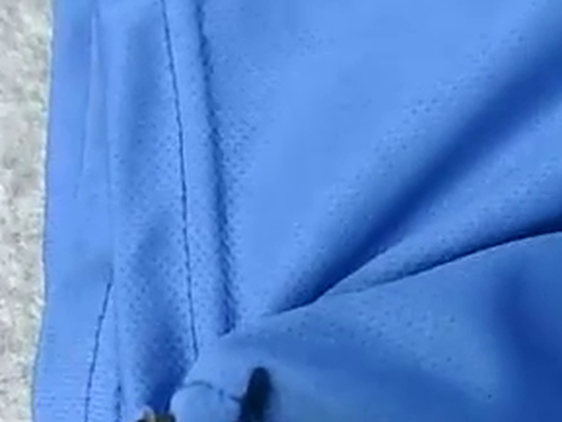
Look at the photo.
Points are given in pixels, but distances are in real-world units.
A straight line from the point at (428, 35) to the point at (59, 156) would be 6.7 cm long.
As the crow flies, the point at (18, 380) to the point at (14, 352) is 0.5 cm.
The point at (59, 156) is at a depth of 15.9 cm.
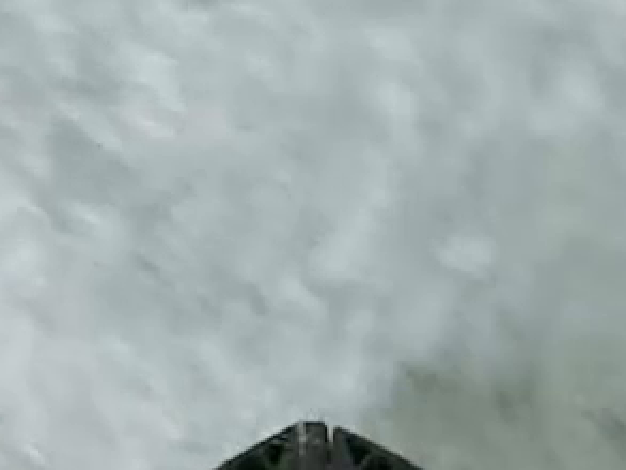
A straight line from the point at (622, 336) to the point at (404, 291) would be 3.1 cm long.
As the crow flies, the point at (580, 171) to the point at (353, 159) is 3.1 cm.
The point at (441, 359) is at a depth of 13.6 cm.
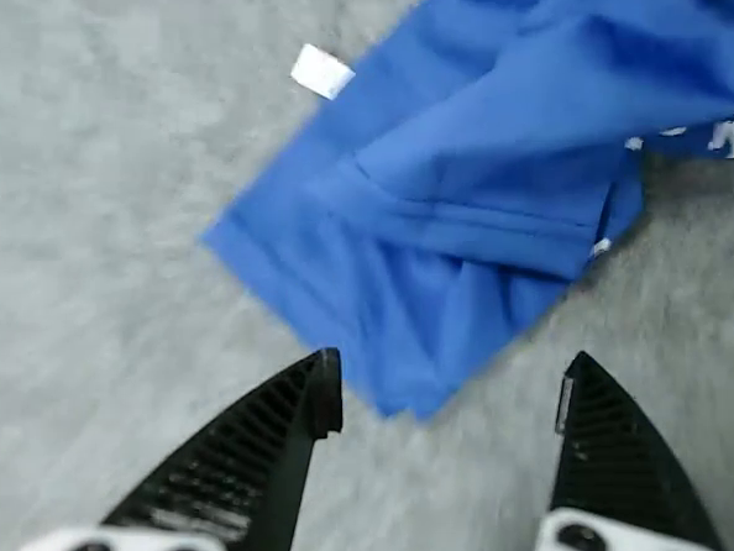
A straight line from the point at (291, 292) to the point at (100, 253) would be 8.3 cm long.
As the crow flies, the point at (292, 347) to the point at (346, 37) is 12.1 cm.
The point at (393, 12) is at a depth of 21.5 cm.
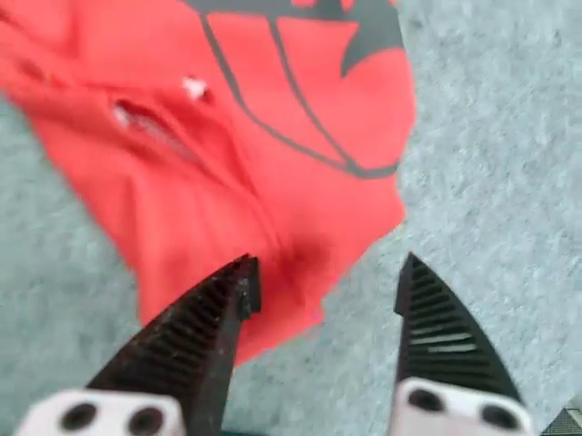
A straight line from the point at (362, 139) to the point at (202, 124) would be 6.2 cm long.
As the crow flies, the point at (248, 219) to the point at (223, 125) is 4.0 cm.
The point at (477, 68) is at a depth of 17.7 cm.
